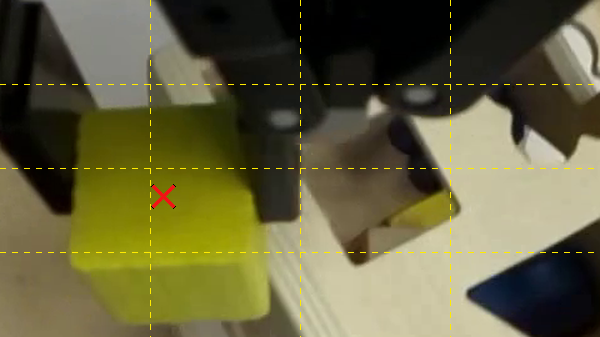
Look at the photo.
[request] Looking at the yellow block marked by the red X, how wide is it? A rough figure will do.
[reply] approximately 3cm
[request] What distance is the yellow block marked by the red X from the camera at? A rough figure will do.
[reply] approximately 16cm
